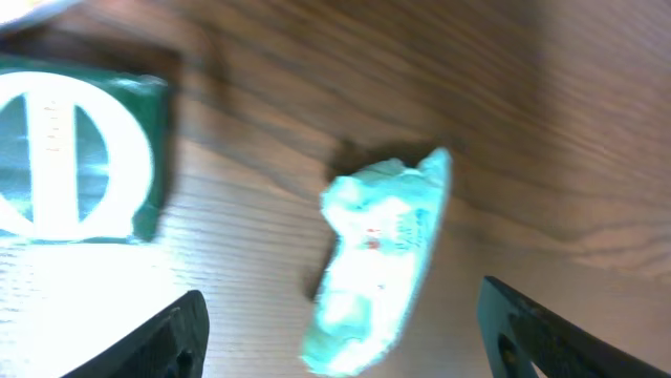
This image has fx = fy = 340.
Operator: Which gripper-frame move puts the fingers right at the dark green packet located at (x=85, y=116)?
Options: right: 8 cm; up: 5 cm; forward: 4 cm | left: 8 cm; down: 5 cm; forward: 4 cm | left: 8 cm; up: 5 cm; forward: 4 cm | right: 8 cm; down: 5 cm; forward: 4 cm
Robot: left: 8 cm; up: 5 cm; forward: 4 cm
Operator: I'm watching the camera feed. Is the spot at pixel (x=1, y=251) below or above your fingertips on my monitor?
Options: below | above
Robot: above
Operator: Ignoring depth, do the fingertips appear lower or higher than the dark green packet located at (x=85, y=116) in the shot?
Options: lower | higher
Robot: lower
